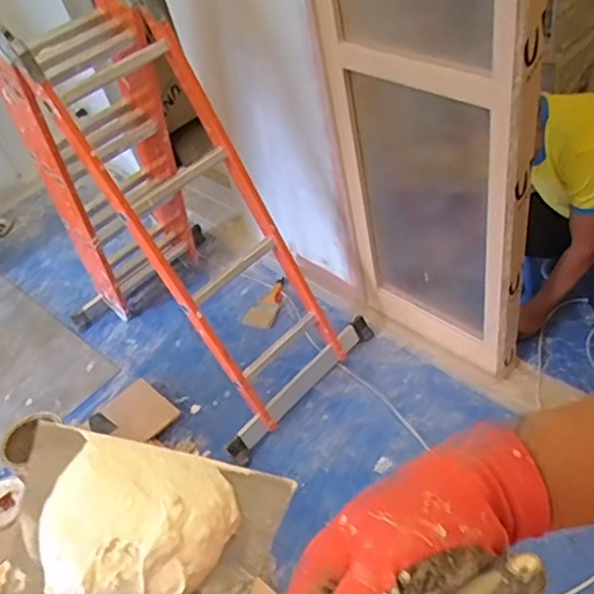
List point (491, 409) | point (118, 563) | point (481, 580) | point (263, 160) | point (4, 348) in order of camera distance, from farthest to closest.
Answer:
1. point (4, 348)
2. point (263, 160)
3. point (491, 409)
4. point (118, 563)
5. point (481, 580)

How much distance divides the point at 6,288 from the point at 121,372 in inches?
25.86

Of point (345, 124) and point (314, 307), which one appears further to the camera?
point (314, 307)

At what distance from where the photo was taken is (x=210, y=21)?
1583 mm

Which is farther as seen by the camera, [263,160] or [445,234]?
[263,160]

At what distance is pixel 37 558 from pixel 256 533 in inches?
4.40

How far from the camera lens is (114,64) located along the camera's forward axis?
151.5 cm

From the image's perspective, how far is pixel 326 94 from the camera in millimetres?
1427

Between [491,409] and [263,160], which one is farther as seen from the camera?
[263,160]

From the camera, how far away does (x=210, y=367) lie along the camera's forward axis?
1.88 metres

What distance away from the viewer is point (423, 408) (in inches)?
66.00

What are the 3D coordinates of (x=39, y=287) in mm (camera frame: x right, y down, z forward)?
(-929, -34, 2311)

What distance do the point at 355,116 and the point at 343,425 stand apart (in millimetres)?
825

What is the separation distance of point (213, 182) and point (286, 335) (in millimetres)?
864

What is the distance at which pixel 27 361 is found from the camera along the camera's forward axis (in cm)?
206.6

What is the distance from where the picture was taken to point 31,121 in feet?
4.64

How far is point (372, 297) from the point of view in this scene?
1.91m

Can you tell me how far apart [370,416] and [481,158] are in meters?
0.76

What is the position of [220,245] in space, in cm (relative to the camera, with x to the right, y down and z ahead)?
(-27.6, -19.0, 228.0)

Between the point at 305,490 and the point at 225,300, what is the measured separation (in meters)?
0.75

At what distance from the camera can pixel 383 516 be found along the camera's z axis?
273 millimetres

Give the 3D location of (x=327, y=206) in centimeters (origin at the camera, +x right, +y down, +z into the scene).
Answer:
(9.0, -26.1, 176.0)

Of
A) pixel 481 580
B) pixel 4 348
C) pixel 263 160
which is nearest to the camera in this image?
pixel 481 580
